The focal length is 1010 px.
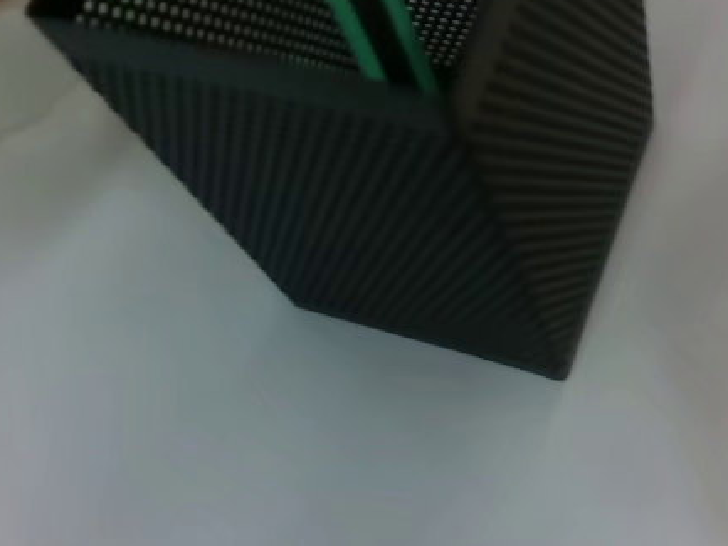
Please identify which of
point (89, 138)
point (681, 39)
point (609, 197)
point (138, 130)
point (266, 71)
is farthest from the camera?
point (89, 138)

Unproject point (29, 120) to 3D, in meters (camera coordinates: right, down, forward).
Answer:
(-0.097, -0.044, 0.305)

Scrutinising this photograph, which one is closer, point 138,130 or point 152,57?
point 152,57

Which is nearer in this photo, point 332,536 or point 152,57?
point 152,57

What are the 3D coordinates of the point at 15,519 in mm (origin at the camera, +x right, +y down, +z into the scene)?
(-83, 59, 249)

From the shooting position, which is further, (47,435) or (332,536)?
(47,435)

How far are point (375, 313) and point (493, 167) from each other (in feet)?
0.271

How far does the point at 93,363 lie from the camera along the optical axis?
262mm

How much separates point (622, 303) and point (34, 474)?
0.481ft

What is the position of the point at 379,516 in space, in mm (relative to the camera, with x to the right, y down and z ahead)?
(3, 53, 220)

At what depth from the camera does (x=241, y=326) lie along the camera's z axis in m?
0.253

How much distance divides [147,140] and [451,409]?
90 mm

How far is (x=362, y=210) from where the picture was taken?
0.173 m

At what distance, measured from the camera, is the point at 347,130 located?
14.8cm

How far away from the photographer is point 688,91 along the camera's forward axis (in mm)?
242

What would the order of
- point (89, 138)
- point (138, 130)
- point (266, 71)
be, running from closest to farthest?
point (266, 71) → point (138, 130) → point (89, 138)

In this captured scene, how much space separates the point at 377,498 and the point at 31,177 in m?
0.144

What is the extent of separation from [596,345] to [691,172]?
48 millimetres

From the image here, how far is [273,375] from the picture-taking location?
24.4 centimetres

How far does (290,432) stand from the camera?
236 millimetres

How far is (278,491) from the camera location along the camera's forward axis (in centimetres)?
23.0

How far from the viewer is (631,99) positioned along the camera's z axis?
21.3 cm
